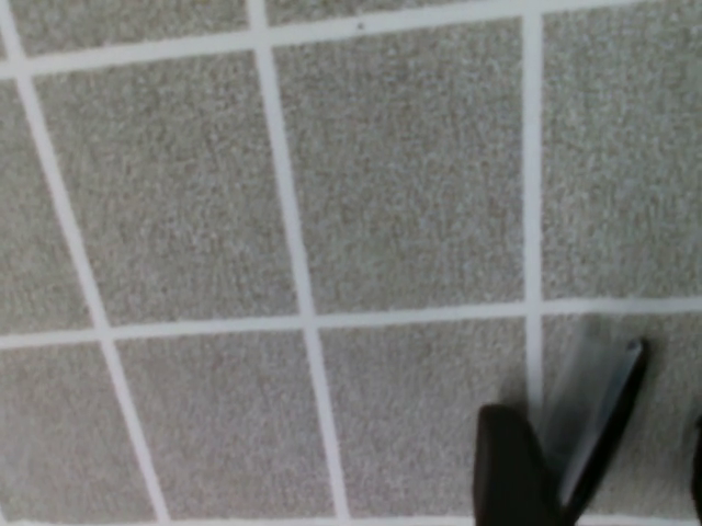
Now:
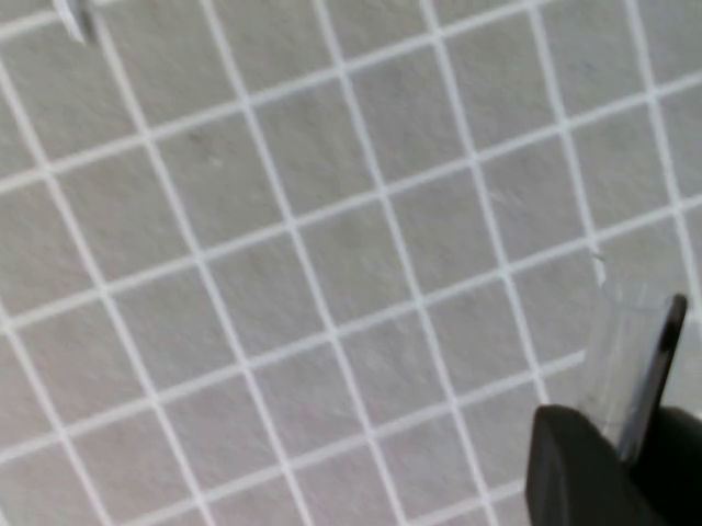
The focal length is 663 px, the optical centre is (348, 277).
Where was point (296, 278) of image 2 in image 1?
out of view
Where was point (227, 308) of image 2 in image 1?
[557, 169]
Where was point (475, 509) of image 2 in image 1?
out of view
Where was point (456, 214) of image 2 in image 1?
out of view
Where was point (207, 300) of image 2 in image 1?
[516, 135]
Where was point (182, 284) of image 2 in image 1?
[467, 74]
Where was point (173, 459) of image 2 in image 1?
[324, 456]
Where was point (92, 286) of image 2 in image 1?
[240, 21]
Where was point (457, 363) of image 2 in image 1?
out of view
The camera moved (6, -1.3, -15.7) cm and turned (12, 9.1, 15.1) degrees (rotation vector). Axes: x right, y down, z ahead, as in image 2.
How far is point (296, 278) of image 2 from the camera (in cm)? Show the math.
Same point in image 1: out of view, so can't triangulate
Depth ≈ 26.1 cm
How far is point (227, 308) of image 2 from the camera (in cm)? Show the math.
Same point in image 1: (557, 169)
Lens distortion: small
Without the rotation = (557, 169) rotated by (-12, -9.1, -15.1) degrees = (429, 274)
Shift in x = 429 - 227 = 202 px
Pixels from centre = 429 - 348 = 81 px
Depth = (focal length × move right - pixels from centre × move ahead) / shift = (663 × 6 - 81 × (-15.7)) / 202 = (3978 - (-1271.7)) / 202 = 5249.7 / 202 = 26.0 cm
